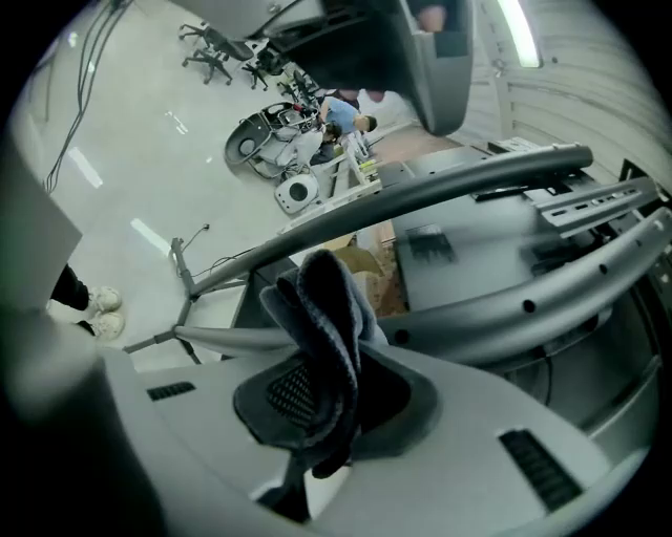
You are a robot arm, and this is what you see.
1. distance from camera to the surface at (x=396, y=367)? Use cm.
From the viewpoint of this photo, the surface at (x=396, y=367) is 6.6 cm away.
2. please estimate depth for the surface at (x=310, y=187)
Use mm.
The camera is separated from the surface at (x=310, y=187) by 1372 mm.
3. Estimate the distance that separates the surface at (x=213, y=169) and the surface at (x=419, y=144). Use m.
The distance from the surface at (x=213, y=169) to the surface at (x=419, y=144) is 3.463 m.
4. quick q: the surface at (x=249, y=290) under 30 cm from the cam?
Nope.
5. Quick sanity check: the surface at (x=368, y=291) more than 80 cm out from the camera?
Yep.
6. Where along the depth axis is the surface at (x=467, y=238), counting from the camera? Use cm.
Seen from the camera, the surface at (x=467, y=238) lies at a depth of 20.3 cm.
